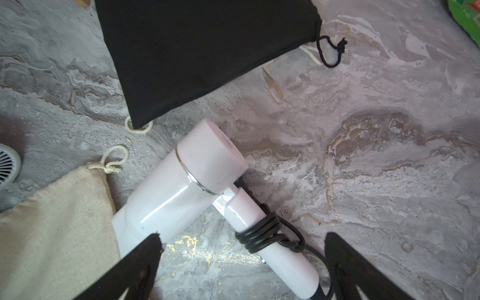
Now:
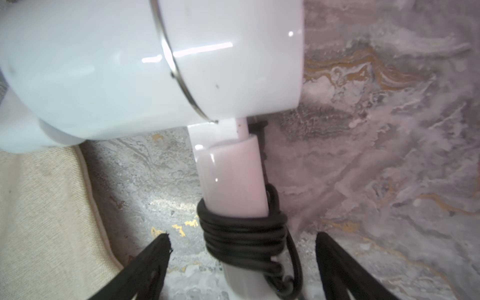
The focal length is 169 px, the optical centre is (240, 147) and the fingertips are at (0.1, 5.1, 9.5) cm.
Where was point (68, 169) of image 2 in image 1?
[105, 212]
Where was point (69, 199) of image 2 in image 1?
[103, 231]
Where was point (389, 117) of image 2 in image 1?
[283, 174]
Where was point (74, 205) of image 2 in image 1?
[107, 234]
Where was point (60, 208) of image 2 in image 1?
[94, 238]
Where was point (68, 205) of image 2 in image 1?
[101, 235]
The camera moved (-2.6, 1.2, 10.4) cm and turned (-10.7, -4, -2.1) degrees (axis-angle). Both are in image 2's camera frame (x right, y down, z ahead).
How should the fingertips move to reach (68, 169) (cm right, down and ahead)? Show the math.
In image 1: (105, 212)
Lens distortion: small
Without the rotation = (105, 212) rotated by (10.7, 4, 2.1) degrees = (128, 171)
Parallax in x = 128 − 68 = 60 px
Pixels from centre = 128 − 240 = -112 px
Depth = (focal length × move right − pixels from centre × move ahead) / parallax = (169 × (-2.6) − (-112) × 10.4) / 60 = (-439.4 − (-1164.8)) / 60 = 725.4 / 60 = 12.1 cm
Right of the camera = (x − centre x) × depth / focal length = (68 − 240) × 12.1 / 169 = -12.3 cm
Down from the camera = (y − centre y) × depth / focal length = (169 − 147) × 12.1 / 169 = 1.6 cm
From the fingertips = (right, down, depth) − fingertips = (-12.3, 1.6, 12.1) − (0.1, 5.1, 9.5) = (-12.4, -3.5, 2.6) cm
Between the fingers? no
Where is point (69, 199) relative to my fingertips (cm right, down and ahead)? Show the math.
In image 1: (103, 231)
Lens distortion: small
Without the rotation = (103, 231) rotated by (10.7, 4, 2.1) degrees = (127, 187)
Parallax in x = 127 − 69 = 58 px
Pixels from centre = 127 − 240 = -113 px
Depth = (focal length × move right − pixels from centre × move ahead) / parallax = (169 × (-2.6) − (-113) × 10.4) / 58 = (-439.4 − (-1175.2)) / 58 = 735.8 / 58 = 12.7 cm
Right of the camera ≈ -12.9 cm
Down from the camera ≈ 3.7 cm
From the fingertips = (right, down, depth) − fingertips = (-12.9, 3.7, 12.7) − (0.1, 5.1, 9.5) = (-13.0, -1.4, 3.2) cm
Between the fingers? no
